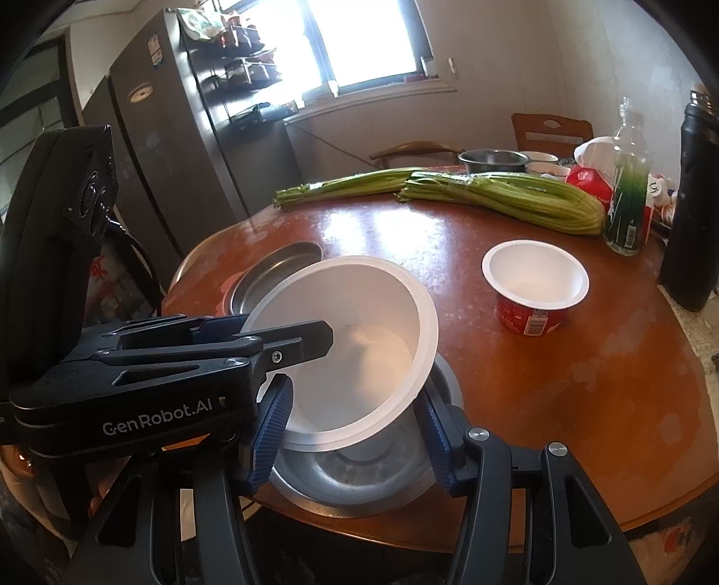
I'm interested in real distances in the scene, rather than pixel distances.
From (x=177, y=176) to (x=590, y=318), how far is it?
132.4 cm

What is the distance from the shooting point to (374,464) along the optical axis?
181 millimetres

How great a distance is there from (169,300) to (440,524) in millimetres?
582

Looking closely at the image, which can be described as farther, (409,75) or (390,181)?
(409,75)

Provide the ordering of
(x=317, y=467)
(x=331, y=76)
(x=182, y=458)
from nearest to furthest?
1. (x=182, y=458)
2. (x=317, y=467)
3. (x=331, y=76)

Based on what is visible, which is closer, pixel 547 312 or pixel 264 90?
pixel 547 312

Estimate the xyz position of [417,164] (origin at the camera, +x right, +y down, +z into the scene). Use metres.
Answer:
(0.327, -0.741, 1.278)

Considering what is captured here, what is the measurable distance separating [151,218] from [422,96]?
149.6 cm

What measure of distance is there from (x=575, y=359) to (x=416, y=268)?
0.738ft

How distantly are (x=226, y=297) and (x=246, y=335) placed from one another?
0.868 ft

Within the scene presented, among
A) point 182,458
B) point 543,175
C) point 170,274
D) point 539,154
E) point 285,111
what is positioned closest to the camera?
point 182,458

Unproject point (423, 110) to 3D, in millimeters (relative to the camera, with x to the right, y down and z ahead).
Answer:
(343, -979, 1088)

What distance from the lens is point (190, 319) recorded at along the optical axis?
139 mm

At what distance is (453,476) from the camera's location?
65 millimetres

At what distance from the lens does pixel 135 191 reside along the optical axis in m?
0.988

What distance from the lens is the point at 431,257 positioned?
1.189 feet

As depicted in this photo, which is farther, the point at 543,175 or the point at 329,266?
the point at 543,175

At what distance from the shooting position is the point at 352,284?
0.532 ft

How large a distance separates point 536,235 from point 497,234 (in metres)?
0.064

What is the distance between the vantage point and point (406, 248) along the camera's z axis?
39.4 centimetres

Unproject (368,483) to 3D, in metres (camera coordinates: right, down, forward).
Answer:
(0.010, 0.125, 0.169)

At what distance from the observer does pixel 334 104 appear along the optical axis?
45.54 inches

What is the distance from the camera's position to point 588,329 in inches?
8.08
